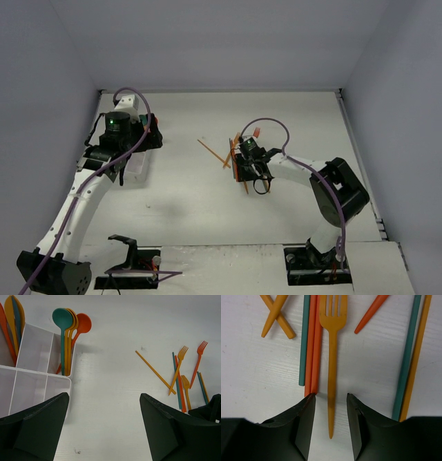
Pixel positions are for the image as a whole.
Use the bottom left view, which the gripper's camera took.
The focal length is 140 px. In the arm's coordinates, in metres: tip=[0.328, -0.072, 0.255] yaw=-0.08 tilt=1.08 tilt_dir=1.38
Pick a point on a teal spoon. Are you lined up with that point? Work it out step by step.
Teal spoon: pixel (62, 319)
Where the gripper would land if lowered straight down: (89, 401)
Gap right in the image ~ -0.070 m
Gap up in the image ~ 0.166 m
Image right, in the arm's axes = (cos(yaw), sin(yaw)) = (cos(-0.08), sin(-0.08)) = (0.997, -0.080)
Image up, in the arm's axes = (-sin(yaw), cos(yaw)) = (0.080, 0.997)
Move = gap right * image right + gap up * image up = -0.070 * (0.997, -0.080) + 0.166 * (0.080, 0.997) = (-0.057, 0.171) m
New position = tip + move = (0.328, -0.072) + (-0.057, 0.171) = (0.271, 0.099) m
Distance to move = sqrt((-0.057)**2 + 0.171**2) = 0.180 m
Lined up (within 0.02 m)? 0.180 >= 0.02, so no
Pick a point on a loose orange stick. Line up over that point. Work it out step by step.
Loose orange stick: pixel (155, 372)
Where the gripper would land if lowered straight down: (89, 401)
Gap right in the image ~ 0.202 m
Gap up in the image ~ 0.091 m
Image right, in the arm's axes = (cos(yaw), sin(yaw)) = (cos(-0.08), sin(-0.08)) = (0.997, -0.080)
Image up, in the arm's axes = (-sin(yaw), cos(yaw)) = (0.080, 0.997)
Move = gap right * image right + gap up * image up = 0.202 * (0.997, -0.080) + 0.091 * (0.080, 0.997) = (0.209, 0.075) m
New position = tip + move = (0.328, -0.072) + (0.209, 0.075) = (0.537, 0.003) m
Distance to move = sqrt(0.209**2 + 0.075**2) = 0.222 m
Lined up before the move (within 0.02 m)? 0.222 >= 0.02, so no
